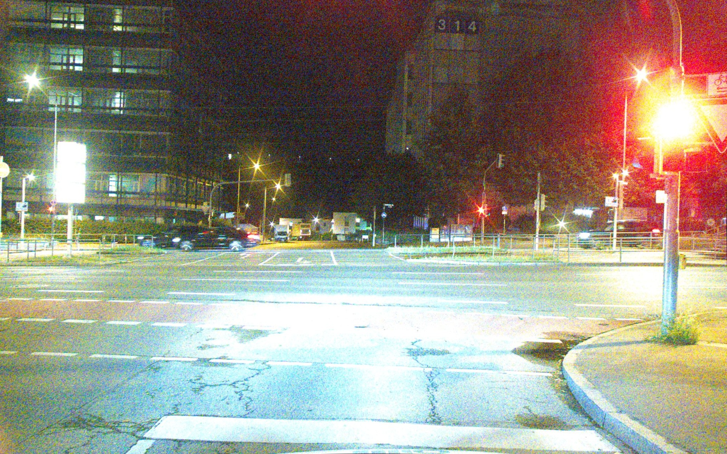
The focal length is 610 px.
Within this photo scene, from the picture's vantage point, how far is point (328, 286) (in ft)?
51.6

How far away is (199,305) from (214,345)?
162 inches

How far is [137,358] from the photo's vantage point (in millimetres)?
6972

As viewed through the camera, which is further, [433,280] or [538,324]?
[433,280]

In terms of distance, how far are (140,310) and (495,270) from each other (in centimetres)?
1336

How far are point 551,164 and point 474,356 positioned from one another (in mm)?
46790

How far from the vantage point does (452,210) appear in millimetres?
51239

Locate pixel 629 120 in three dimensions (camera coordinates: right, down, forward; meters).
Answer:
(20.71, -7.77, 48.69)

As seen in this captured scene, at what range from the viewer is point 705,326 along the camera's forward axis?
983cm

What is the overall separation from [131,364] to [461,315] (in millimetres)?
6242

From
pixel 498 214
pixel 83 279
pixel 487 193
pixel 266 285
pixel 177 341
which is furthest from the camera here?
pixel 498 214

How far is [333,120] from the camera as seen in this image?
1222 inches

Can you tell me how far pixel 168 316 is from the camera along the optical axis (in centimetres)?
1009

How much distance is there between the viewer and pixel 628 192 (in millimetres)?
51948

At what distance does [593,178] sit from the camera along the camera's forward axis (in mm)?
51213

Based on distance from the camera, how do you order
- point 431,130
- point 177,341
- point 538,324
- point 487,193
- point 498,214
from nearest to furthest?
point 177,341 < point 538,324 < point 487,193 < point 498,214 < point 431,130

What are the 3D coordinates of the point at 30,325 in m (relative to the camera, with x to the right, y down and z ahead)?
(-5.00, 1.43, 9.03)

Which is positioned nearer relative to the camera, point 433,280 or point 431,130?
point 433,280

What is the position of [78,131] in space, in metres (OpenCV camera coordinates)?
(-27.98, -8.44, 58.74)

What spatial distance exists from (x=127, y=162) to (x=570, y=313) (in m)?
54.8

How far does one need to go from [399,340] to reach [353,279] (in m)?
9.35

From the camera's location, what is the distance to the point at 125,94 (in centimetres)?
5887

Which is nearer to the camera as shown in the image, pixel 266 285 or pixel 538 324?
pixel 538 324
